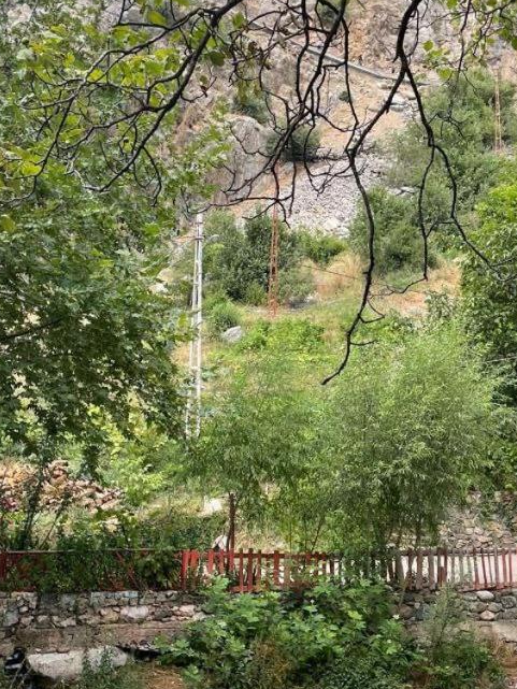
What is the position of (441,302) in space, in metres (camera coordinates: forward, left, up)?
(30.25, -5.75, 1.32)

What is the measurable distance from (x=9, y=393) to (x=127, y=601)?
12.6 ft

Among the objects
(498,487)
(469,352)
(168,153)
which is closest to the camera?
(168,153)

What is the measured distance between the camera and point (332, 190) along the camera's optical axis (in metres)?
59.4

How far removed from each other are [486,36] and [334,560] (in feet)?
43.5

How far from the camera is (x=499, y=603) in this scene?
17.6 meters

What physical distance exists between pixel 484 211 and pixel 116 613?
18849 millimetres

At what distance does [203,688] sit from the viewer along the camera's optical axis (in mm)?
14118

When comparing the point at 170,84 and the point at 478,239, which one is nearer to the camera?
the point at 170,84

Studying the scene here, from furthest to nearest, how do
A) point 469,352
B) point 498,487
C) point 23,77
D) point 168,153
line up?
point 498,487, point 469,352, point 168,153, point 23,77

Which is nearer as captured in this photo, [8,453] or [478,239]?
[8,453]

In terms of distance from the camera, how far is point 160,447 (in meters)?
19.4

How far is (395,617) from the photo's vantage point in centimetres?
1591

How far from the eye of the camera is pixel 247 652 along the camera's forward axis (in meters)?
14.6

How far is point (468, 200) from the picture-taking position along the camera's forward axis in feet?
155

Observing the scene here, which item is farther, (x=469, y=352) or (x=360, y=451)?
(x=469, y=352)

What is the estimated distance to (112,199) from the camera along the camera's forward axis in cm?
1421

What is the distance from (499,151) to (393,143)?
248 inches

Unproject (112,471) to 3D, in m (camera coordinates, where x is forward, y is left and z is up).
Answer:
(23.05, 3.39, -2.97)

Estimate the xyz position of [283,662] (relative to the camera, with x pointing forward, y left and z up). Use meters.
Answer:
(14.55, -0.38, -4.76)

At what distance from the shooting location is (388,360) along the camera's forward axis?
17734 mm

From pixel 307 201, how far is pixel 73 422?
4258 centimetres

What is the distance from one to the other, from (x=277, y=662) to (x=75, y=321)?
5850mm
